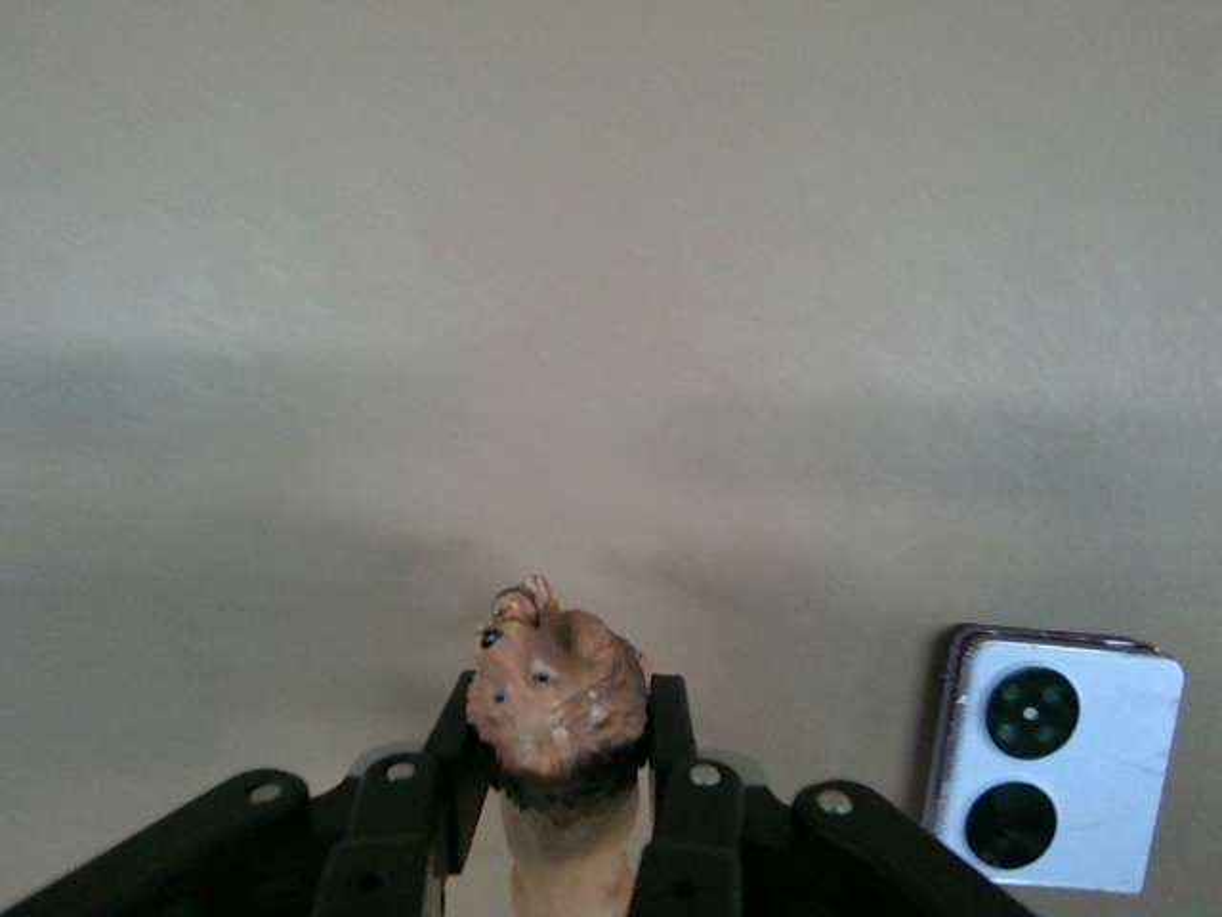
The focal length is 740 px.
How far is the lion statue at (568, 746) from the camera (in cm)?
13.1
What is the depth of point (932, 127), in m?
0.231
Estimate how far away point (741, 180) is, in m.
0.232
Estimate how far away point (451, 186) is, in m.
0.230
